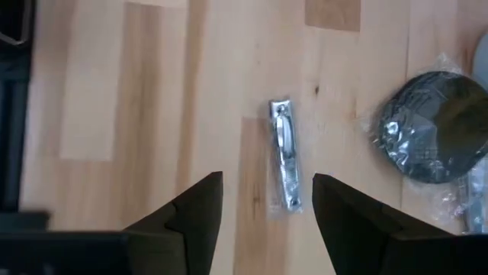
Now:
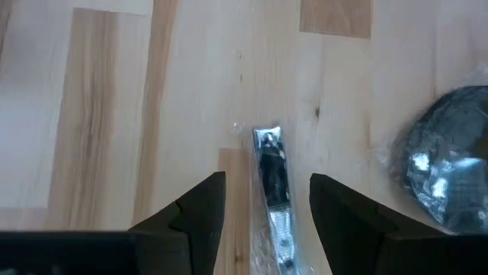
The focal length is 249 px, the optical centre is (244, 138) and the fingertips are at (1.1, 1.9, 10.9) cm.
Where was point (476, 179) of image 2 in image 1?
[430, 141]
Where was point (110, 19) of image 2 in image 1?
[154, 11]
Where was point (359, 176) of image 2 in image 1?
[347, 139]
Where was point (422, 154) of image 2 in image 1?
[393, 123]
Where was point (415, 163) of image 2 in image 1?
[388, 129]
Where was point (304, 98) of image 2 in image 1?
[307, 78]
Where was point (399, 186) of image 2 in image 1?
[376, 146]
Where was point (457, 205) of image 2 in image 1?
[416, 159]
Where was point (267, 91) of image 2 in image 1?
[279, 72]
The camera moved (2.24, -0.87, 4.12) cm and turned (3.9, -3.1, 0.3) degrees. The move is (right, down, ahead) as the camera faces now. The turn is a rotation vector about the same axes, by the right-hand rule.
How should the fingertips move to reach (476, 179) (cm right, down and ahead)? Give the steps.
In image 1: (430, 141)
Lens distortion: small
With the camera's turn undone = (430, 141) rotated by (-3.9, 3.1, -0.3) degrees = (453, 157)
Parallax in x = 453 - 476 = -23 px
Pixels from centre = 453 - 244 = 209 px
Depth = (focal length * move right - pixels from centre * move ahead) / parallax = (249 * 2.24 - 209 * 4.12) / (-23) = (557.76 - 861.08) / (-23) = -303.32 / (-23) = 13.2 cm
Right of the camera = (x - centre x) * depth / focal length = (476 - 244) * 13.2 / 249 = 12.3 cm
Down from the camera = (y - centre y) * depth / focal length = (179 - 138) * 13.2 / 249 = 2.2 cm
Offset = (right, down, depth) - fingertips = (12.3, 2.2, 13.2) - (1.1, 1.9, 10.9) = (11.2, 0.3, 2.3) cm
Would the fingertips close on that exact spot? no
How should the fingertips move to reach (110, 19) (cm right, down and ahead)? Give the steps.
In image 1: (154, 11)
Lens distortion: small
With the camera's turn undone = (154, 11) rotated by (-3.9, 3.1, -0.3) degrees = (171, 34)
Parallax in x = 171 - 110 = 61 px
Pixels from centre = 171 - 244 = -73 px
Depth = (focal length * move right - pixels from centre * move ahead) / parallax = (249 * 2.24 - (-73) * 4.12) / 61 = (557.76 - (-300.76)) / 61 = 858.52 / 61 = 14.1 cm
Right of the camera = (x - centre x) * depth / focal length = (110 - 244) * 14.1 / 249 = -7.6 cm
Down from the camera = (y - centre y) * depth / focal length = (19 - 138) * 14.1 / 249 = -6.7 cm
Offset = (right, down, depth) - fingertips = (-7.6, -6.7, 14.1) - (1.1, 1.9, 10.9) = (-8.7, -8.6, 3.2) cm
Would the fingertips close on that exact spot? no
